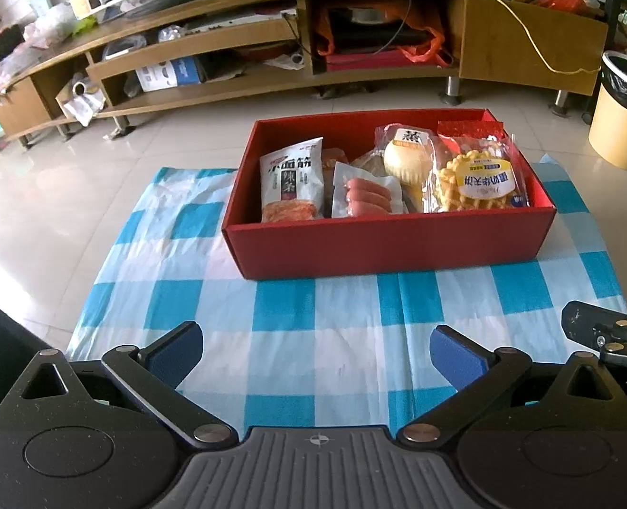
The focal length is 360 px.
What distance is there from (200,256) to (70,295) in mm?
596

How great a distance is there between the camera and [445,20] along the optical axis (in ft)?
2.703

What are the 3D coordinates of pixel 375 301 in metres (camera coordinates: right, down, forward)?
(0.053, 0.040, 0.303)

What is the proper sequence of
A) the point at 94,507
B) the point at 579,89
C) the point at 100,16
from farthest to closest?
the point at 100,16 > the point at 579,89 > the point at 94,507

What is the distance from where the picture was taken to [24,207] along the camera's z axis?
99.1cm

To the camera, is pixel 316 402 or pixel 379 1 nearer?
pixel 316 402

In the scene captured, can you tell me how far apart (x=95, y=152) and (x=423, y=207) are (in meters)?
1.227

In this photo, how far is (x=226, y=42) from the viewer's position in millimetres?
778

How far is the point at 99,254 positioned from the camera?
2.538 feet

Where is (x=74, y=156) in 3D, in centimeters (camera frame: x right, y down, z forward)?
(-92.1, -37.1, 110.7)

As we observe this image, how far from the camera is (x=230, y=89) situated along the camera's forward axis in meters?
0.919

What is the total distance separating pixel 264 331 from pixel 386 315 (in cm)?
10.4

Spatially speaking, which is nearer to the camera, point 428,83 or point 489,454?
point 489,454

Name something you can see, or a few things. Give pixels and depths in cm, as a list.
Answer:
- waffle pack (479,182): 28.3 cm
- white spicy-strip bag (291,180): 33.1 cm
- blue-and-white checked cloth (320,329): 29.3 cm
- wrapped bun (408,156): 33.0 cm
- red box (386,241): 28.3 cm
- sausage pack (367,196): 31.2 cm

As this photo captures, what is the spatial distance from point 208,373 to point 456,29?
95.9 centimetres

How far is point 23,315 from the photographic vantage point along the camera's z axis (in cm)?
69.3

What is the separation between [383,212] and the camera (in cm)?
30.7

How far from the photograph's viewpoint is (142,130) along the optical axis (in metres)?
1.098
